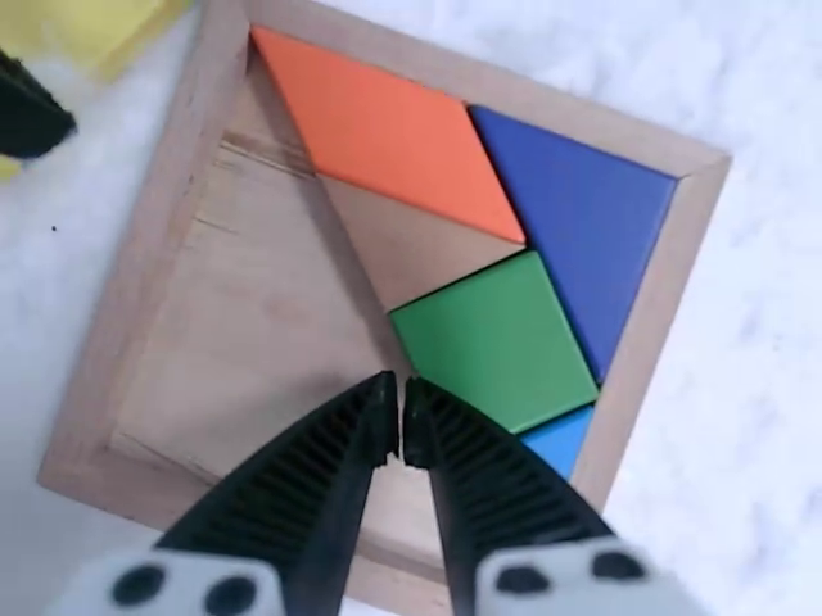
For my lab report, what is the width of the green square in centimeters?
-> 3.2cm
Tell me how far it is between the orange parallelogram near column 387, row 135 and the blue triangle near column 585, row 218.
A) 4.7cm
B) 9.1cm
C) 2.4cm
D) 17.7cm
-> A)
What is the depth value of the blue triangle?
A) 5.9cm
B) 12.7cm
-> B)
Estimate depth: the orange parallelogram.
A) 12.7cm
B) 1.4cm
C) 2.9cm
D) 6.1cm
-> A)
